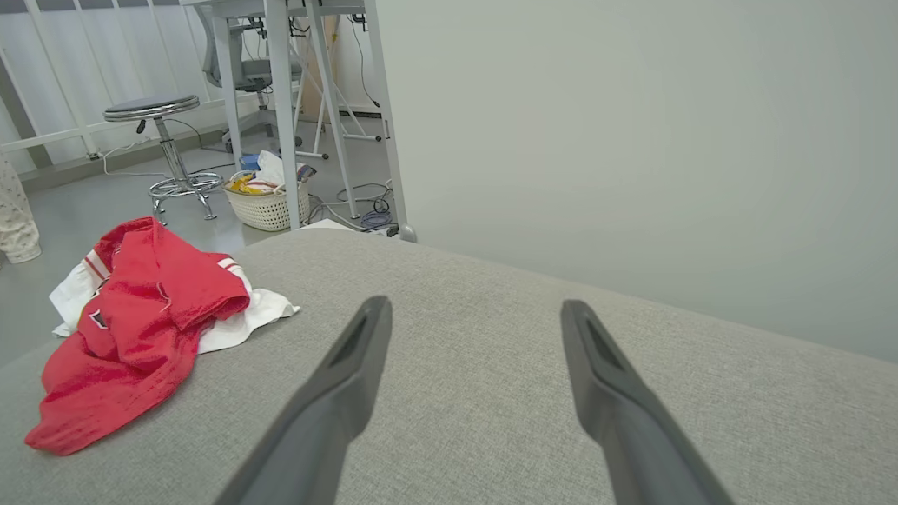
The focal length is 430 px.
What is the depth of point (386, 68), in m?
0.740
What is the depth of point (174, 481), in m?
0.272
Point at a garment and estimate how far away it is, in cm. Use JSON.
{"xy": [139, 324], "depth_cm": 34.8}
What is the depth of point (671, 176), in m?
0.545
